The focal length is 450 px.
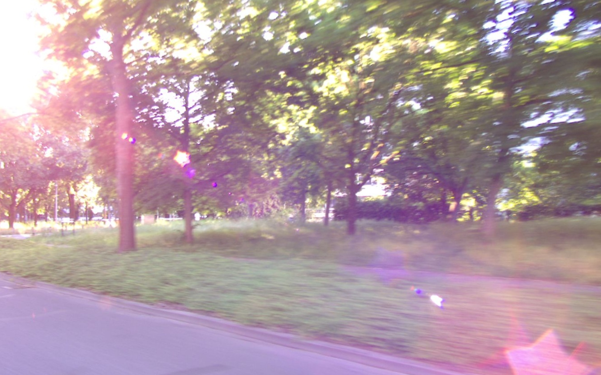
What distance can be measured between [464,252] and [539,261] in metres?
2.24

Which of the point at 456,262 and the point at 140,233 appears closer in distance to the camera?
the point at 456,262

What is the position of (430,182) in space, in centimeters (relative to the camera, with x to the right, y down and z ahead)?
(795, -28, 2840)

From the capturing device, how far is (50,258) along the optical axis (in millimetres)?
10988

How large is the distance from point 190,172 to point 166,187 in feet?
3.92

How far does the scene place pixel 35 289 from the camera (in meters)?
10.1

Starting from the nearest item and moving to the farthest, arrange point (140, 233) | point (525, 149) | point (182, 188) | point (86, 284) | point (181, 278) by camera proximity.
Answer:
point (181, 278) → point (86, 284) → point (525, 149) → point (182, 188) → point (140, 233)

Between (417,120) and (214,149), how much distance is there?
35.7 ft

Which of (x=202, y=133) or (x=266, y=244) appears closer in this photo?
(x=266, y=244)

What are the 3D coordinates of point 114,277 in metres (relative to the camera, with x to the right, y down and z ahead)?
(-3.69, 1.74, 8.60)

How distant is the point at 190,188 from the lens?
17.6m

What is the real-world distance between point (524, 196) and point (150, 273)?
1145 inches

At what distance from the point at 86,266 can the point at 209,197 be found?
12.4 meters

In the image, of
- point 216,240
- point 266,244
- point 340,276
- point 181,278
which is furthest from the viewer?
point 216,240

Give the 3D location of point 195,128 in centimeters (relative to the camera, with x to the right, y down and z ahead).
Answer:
(-469, -258, 1983)

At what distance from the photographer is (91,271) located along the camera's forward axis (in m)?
9.27

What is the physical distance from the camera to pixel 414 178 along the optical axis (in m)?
25.4

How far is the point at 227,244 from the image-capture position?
17.6 meters

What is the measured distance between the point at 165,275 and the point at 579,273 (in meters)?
7.76

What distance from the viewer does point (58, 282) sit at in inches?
384

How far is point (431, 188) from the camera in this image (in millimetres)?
33841

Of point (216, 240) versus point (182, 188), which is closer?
point (182, 188)

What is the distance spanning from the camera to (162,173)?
19065 mm
